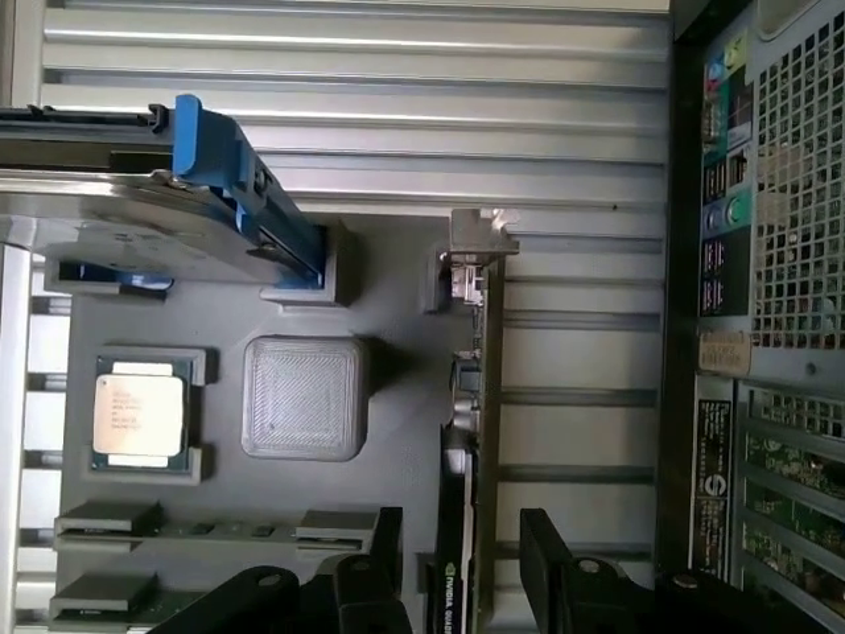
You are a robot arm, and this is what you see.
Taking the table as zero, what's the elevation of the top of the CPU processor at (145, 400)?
It reaches 1.6 cm.
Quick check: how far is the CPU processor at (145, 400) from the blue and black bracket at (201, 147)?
That's roughly 18.1 cm.
